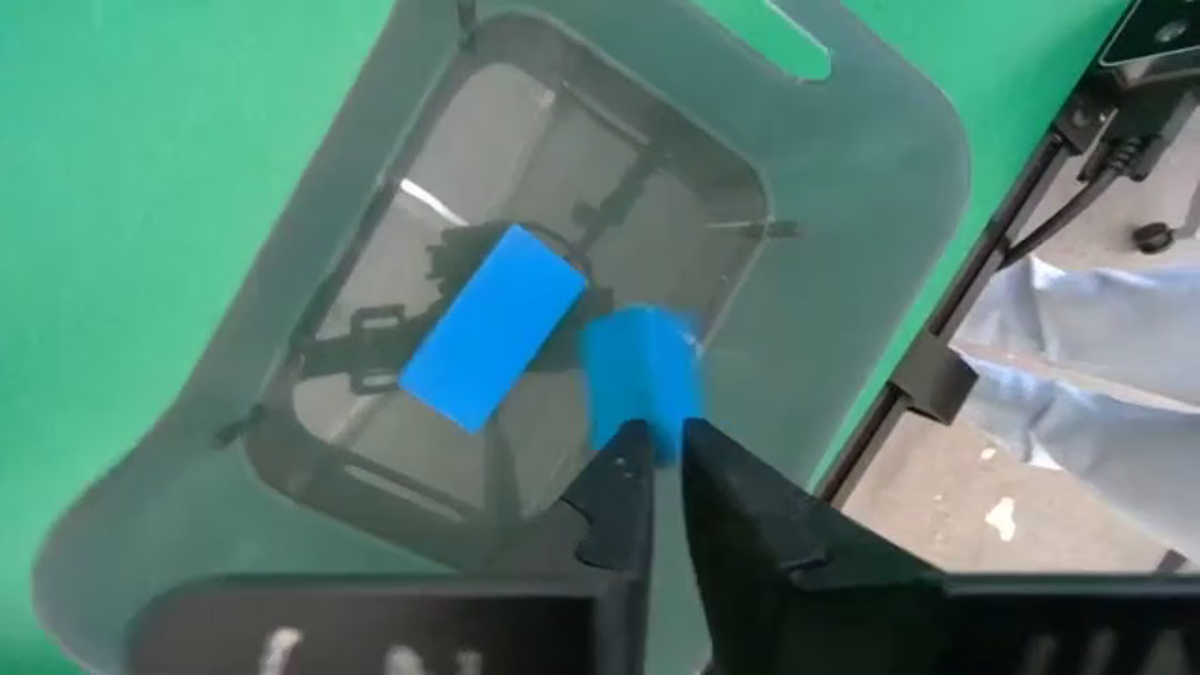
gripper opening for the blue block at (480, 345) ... 29 mm
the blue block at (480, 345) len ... 59 mm
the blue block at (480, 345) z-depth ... 184 mm
